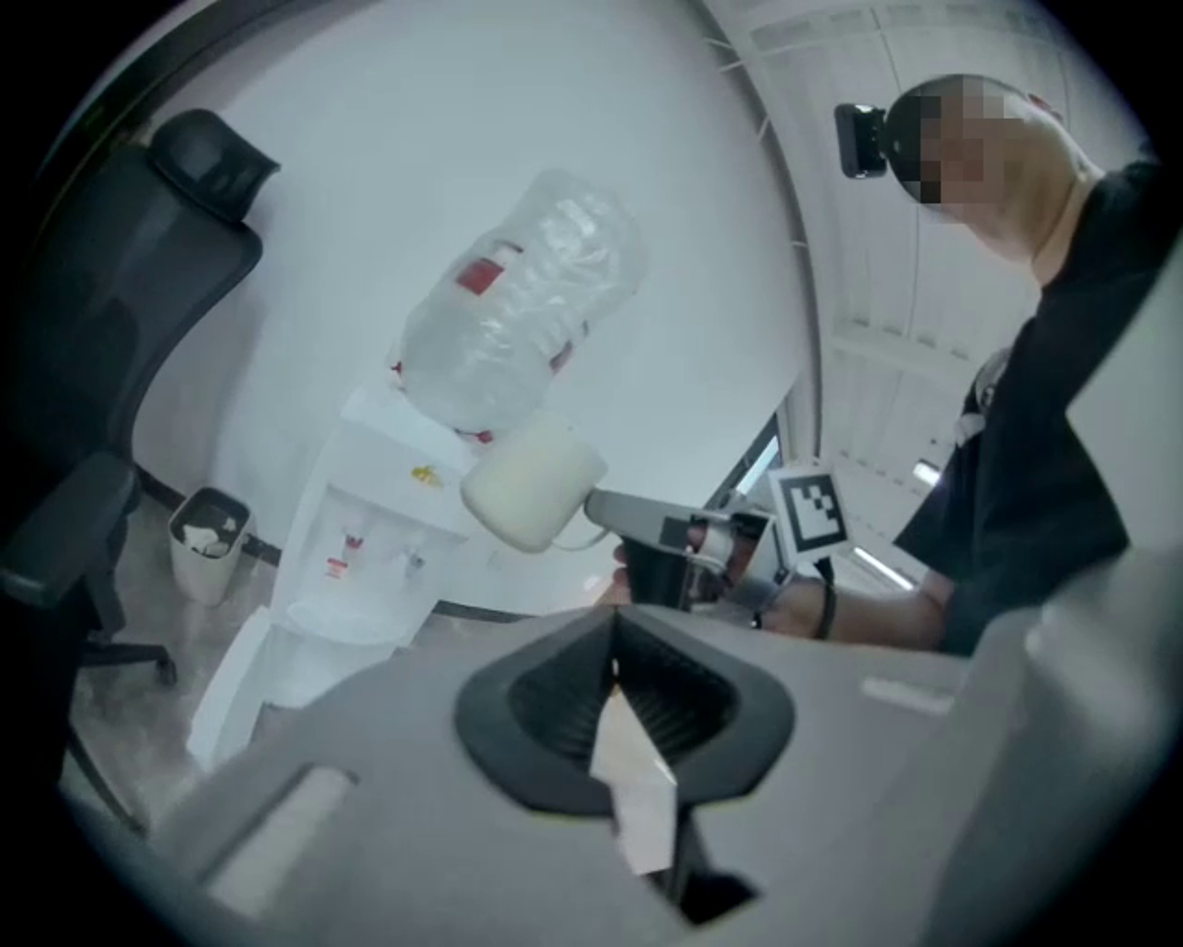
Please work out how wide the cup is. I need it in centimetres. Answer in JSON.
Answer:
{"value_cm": 7.9}
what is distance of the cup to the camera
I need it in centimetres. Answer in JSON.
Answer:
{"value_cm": 18.9}
